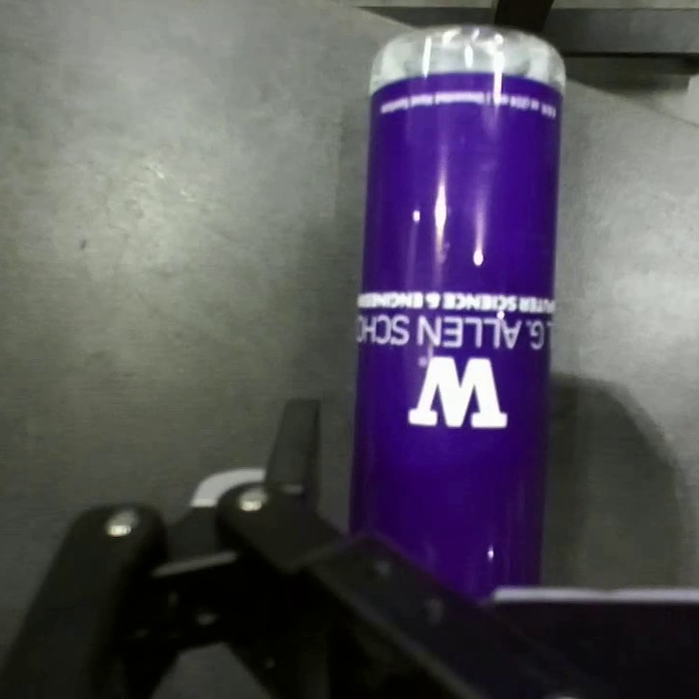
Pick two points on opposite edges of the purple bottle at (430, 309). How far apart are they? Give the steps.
Physical size ≈ 4.4 cm
Endpoints: (358, 306), (551, 316)
Size in pixels = √((551 - 358)² + (316 - 306)²) = 193 px
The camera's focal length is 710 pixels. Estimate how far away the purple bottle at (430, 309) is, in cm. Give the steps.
Depth = focal length × physical size / size in pixels = 710 × 4.4 / 193 = 16.2 cm
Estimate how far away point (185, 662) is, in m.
0.21
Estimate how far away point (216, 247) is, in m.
0.20
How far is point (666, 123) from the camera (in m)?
0.20
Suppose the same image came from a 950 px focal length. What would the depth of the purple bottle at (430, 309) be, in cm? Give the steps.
Depth = focal length × physical size / size in pixels = 950 × 4.4 / 193 = 21.7 cm
